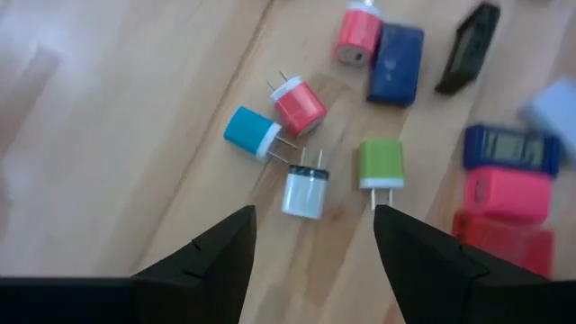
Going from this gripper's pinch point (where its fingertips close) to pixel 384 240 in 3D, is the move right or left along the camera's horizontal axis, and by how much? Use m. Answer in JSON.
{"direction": "right", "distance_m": 0.021}

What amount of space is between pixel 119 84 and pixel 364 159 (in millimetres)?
205

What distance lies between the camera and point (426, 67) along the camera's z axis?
9.23 inches

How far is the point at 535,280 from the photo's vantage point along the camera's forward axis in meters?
0.056

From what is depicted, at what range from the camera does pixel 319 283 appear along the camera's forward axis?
0.218 metres

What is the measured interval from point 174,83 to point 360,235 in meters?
0.191

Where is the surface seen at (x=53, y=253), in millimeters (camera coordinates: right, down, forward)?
(-184, 69, 224)

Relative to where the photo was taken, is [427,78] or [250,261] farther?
[427,78]

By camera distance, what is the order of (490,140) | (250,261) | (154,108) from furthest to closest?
(154,108), (490,140), (250,261)

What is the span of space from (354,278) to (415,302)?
148 millimetres

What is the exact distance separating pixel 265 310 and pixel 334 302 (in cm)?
5.2

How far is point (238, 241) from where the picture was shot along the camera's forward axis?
80 millimetres

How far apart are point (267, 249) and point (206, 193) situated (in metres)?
0.064

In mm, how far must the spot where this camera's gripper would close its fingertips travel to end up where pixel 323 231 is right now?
118

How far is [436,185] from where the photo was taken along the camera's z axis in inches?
8.83

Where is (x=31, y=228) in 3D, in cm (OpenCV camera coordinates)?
(-20.3, 5.0, 22.6)

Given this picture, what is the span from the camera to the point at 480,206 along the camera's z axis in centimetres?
20.2

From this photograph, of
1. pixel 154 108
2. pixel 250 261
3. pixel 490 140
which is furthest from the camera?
pixel 154 108

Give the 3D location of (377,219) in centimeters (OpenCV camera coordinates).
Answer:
(3.1, 1.9, 10.3)

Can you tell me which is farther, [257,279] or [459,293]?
[257,279]

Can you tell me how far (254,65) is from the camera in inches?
9.34

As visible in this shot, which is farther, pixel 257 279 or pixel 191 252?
pixel 257 279

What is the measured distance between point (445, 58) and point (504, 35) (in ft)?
0.175

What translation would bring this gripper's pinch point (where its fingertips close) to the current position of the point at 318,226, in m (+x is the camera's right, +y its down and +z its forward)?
(0.011, 0.028, 0.113)

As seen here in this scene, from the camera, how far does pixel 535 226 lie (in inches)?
7.76

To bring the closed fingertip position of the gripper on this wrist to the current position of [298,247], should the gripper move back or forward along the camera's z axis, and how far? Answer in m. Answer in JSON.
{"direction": "forward", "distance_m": 0.111}

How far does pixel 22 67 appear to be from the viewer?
241 millimetres
